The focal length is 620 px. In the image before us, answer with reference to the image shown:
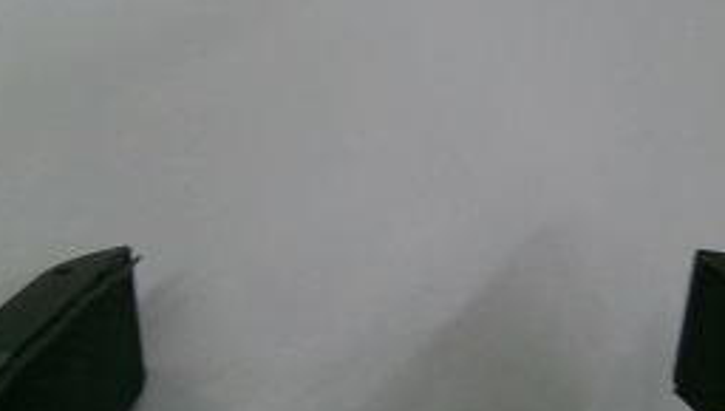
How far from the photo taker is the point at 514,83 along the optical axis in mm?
140

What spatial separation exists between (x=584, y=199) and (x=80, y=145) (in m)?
0.100

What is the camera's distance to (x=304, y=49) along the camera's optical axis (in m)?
0.133

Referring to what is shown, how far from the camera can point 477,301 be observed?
0.115 metres

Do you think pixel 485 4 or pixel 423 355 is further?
pixel 485 4

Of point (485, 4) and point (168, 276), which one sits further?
point (485, 4)

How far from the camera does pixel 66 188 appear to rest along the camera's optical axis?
0.358 feet

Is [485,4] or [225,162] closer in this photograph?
[225,162]

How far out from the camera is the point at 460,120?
0.435 feet

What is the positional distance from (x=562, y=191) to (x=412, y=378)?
2.06 inches

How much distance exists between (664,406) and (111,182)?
11.0 cm

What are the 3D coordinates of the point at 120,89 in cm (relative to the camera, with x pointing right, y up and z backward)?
(-4.7, 2.2, -12.0)

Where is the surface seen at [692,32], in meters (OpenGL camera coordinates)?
(0.083, 0.043, -0.159)

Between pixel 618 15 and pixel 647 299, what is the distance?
0.074 metres

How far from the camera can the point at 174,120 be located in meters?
0.119

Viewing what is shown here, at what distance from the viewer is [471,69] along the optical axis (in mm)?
139

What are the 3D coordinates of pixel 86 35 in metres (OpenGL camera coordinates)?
(-0.055, 0.034, -0.124)

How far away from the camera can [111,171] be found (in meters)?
0.112

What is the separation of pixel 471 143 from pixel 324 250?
0.041 meters

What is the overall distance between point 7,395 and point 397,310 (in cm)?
6.7

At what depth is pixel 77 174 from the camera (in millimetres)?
111
